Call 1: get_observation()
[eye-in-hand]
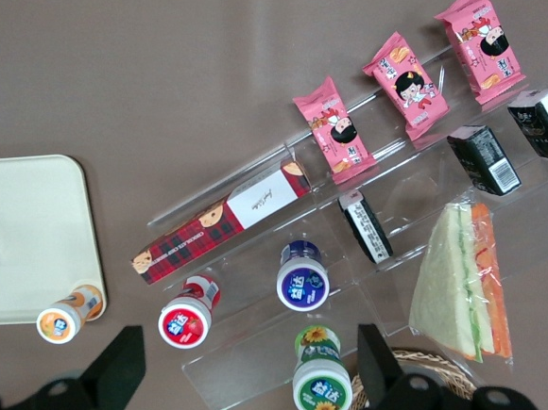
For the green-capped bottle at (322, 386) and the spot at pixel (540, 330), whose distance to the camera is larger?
spot at pixel (540, 330)
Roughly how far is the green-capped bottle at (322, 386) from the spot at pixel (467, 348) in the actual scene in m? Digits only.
0.130
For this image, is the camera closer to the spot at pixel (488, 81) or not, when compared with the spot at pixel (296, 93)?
yep
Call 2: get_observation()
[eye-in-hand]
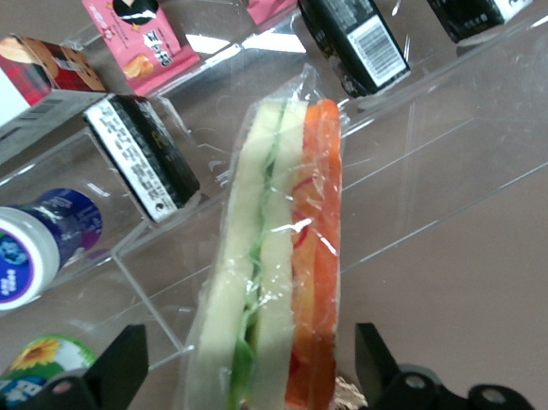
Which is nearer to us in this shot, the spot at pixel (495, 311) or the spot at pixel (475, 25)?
spot at pixel (475, 25)
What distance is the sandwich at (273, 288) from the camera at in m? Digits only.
0.137
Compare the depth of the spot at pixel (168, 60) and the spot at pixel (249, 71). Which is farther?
spot at pixel (249, 71)
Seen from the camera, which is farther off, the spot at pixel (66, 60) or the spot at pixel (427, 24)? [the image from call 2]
spot at pixel (427, 24)
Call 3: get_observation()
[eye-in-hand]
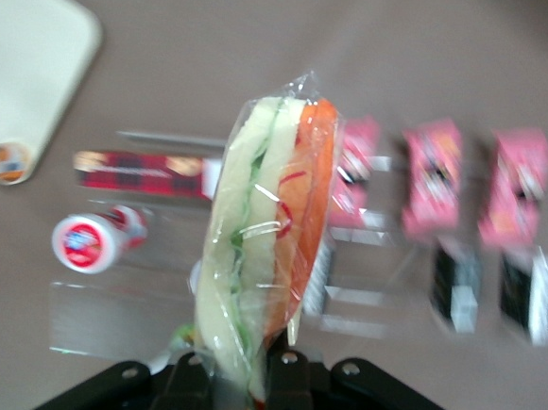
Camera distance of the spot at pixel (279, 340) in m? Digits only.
0.122
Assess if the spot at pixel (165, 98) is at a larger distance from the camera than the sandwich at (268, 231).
yep
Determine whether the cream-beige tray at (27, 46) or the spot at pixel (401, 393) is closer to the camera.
spot at pixel (401, 393)
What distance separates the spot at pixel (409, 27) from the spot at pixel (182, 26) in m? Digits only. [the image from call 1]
0.303
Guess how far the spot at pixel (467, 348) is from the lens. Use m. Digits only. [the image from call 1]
0.291
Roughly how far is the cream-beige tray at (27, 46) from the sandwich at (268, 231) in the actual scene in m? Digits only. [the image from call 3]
0.545
